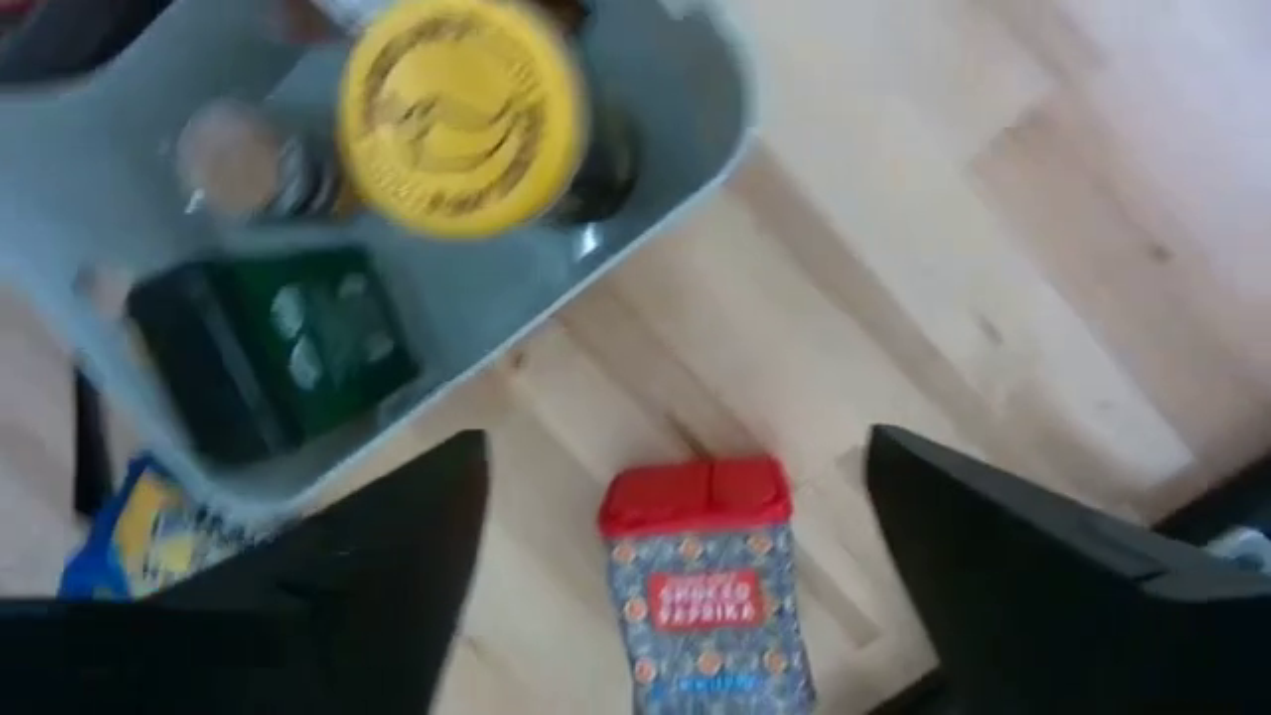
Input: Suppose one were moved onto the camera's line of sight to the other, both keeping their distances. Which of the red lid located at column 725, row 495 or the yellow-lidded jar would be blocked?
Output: the red lid
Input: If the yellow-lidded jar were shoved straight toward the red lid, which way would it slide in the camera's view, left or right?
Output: right
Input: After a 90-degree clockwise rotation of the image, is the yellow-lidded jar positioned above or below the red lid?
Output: above
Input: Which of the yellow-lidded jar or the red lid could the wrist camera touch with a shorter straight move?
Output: the yellow-lidded jar
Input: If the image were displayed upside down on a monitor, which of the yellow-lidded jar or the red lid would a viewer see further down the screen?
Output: the yellow-lidded jar
